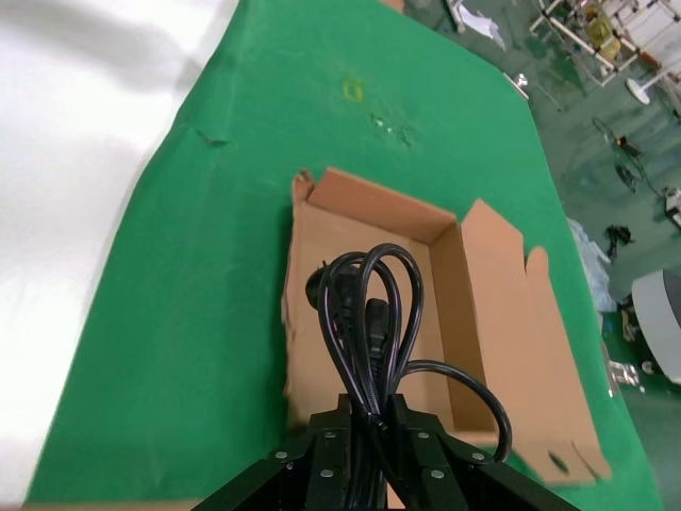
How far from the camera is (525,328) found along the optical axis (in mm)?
512

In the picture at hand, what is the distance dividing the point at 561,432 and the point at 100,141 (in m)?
0.560

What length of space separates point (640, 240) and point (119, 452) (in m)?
3.338

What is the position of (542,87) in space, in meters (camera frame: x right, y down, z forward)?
(1.585, -1.353, 3.286)

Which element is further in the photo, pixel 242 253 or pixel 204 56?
pixel 204 56

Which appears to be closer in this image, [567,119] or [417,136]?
[417,136]

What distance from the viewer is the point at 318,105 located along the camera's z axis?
553 millimetres

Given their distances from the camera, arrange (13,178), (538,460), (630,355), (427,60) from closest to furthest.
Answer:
(13,178) < (538,460) < (427,60) < (630,355)

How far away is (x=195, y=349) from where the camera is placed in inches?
13.16

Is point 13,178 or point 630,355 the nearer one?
point 13,178

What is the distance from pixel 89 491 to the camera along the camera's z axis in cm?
26.3

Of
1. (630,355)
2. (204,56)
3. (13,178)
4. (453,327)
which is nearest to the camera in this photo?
(13,178)

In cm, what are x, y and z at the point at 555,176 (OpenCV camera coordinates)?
(137.5, -52.8, 267.2)

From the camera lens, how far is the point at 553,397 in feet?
1.586

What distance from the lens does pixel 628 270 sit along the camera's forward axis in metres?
2.520

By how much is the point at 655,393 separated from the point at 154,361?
2.465 meters

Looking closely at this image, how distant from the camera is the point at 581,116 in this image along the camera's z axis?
3399mm

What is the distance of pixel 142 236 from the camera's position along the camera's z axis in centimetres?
35.4

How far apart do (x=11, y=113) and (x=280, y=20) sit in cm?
38.4

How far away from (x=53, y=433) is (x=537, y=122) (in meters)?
3.267

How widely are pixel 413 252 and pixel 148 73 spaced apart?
35.5cm

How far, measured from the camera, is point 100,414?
284 mm

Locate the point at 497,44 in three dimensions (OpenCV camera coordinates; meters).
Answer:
(1.226, -1.696, 3.277)
